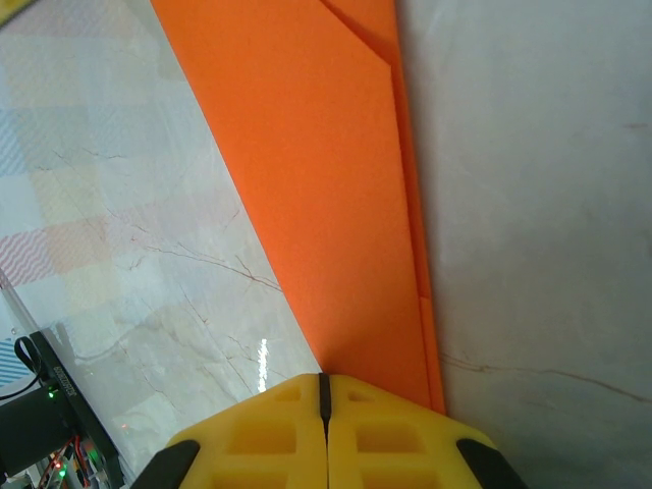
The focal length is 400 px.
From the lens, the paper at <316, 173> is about 7.3 centimeters away.
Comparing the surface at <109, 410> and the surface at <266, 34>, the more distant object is the surface at <109, 410>.
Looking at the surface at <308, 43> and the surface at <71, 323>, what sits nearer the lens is the surface at <308, 43>.
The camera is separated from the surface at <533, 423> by 6.1 centimeters.
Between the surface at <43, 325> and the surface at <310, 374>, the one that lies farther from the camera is the surface at <43, 325>.
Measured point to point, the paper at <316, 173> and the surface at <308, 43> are 2.1 centimeters apart.
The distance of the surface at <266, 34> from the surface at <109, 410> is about 31.8 centimeters.
